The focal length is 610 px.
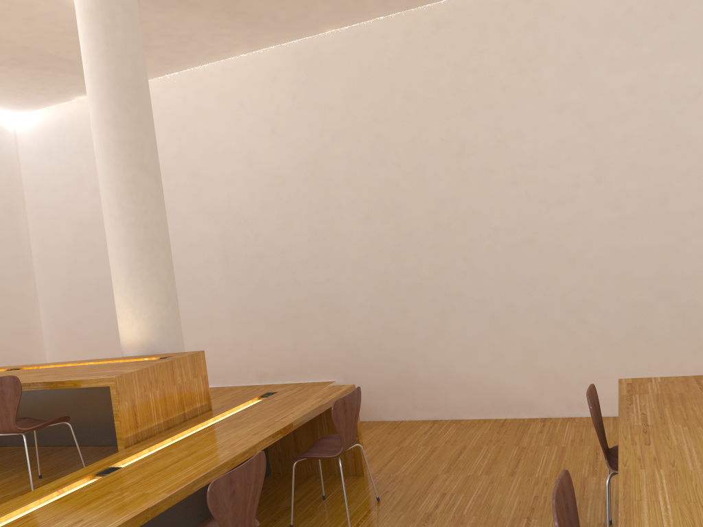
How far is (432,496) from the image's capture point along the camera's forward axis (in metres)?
3.55

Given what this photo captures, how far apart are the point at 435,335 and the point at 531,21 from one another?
2601mm

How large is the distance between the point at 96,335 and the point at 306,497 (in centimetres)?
388

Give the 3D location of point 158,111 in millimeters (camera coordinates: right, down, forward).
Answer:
(-1959, -1541, 6172)

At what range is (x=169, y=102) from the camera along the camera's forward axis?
6107 mm

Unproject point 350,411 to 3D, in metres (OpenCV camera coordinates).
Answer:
(-0.01, 0.82, 3.39)

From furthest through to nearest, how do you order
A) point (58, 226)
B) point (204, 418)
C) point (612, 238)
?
point (58, 226) > point (612, 238) > point (204, 418)

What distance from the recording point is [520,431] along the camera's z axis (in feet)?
14.9

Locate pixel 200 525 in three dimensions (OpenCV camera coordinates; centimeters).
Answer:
(-88, 154, 357)

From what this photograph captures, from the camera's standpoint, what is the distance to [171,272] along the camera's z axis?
436cm

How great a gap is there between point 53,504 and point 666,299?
4.06 m

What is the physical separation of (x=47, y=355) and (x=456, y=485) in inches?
209

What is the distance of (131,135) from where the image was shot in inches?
166

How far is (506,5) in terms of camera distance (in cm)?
475

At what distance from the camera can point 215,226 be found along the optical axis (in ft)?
19.6

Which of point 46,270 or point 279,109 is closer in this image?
point 279,109

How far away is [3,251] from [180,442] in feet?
15.5

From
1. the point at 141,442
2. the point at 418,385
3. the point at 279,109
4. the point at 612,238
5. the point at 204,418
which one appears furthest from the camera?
the point at 279,109

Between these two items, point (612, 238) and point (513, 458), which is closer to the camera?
point (513, 458)

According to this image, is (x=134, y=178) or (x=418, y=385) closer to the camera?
(x=134, y=178)

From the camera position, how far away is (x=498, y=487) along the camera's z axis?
11.6ft

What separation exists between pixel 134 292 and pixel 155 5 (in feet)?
7.11

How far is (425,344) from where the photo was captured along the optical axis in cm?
517
